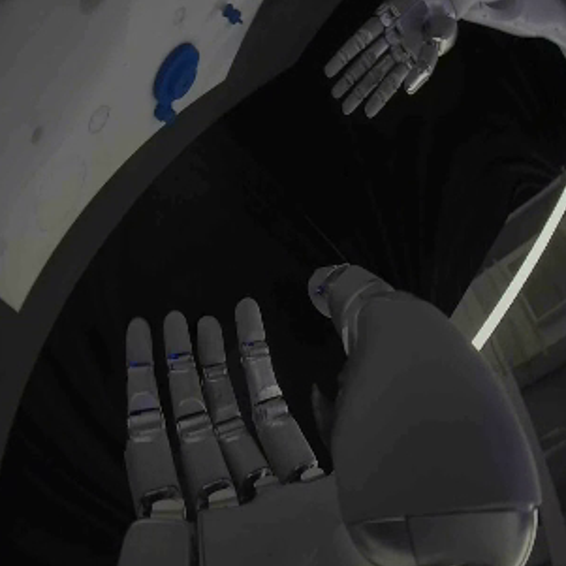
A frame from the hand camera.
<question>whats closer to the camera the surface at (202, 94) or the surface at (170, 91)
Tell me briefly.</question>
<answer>The surface at (170, 91) is the nearer one.</answer>
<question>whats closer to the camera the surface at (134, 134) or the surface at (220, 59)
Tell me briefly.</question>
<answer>The surface at (134, 134) is the nearer one.</answer>
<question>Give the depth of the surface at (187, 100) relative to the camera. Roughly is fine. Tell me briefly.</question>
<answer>About 370 millimetres from the camera.</answer>
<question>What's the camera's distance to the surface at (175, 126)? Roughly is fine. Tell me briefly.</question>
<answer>About 397 millimetres.</answer>
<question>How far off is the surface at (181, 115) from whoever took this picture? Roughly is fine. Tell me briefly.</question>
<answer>It's roughly 386 millimetres from the lens.</answer>
